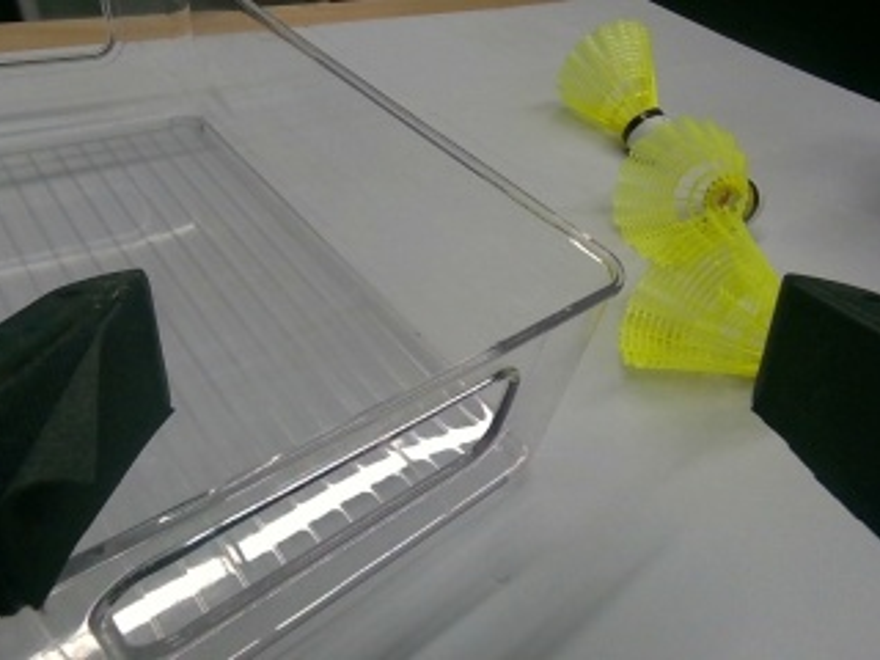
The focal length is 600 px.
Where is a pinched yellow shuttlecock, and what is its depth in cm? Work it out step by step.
Pixel: (609, 89)
Edge pixels: (559, 77), (653, 77)
Apparent span = 653 - 559 = 94 px
Actual span ≈ 5.5 cm
Distance from the camera = focal length * actual span / apparent span = 600 * 5.5 / 94 = 35.1 cm
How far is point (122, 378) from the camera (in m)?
0.08
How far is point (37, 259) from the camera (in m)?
0.22
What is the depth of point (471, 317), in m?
0.23
